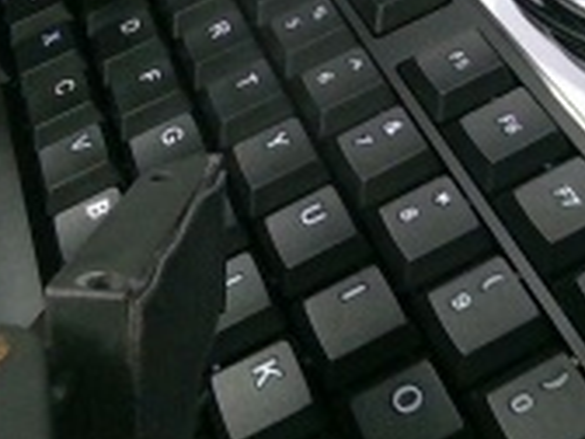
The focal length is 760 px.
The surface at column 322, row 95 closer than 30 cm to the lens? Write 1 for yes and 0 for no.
1
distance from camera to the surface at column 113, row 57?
17.8 cm.
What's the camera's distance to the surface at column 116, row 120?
17.2 cm.
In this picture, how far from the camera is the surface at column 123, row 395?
6.6 cm.
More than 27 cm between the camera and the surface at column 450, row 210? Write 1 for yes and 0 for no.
0
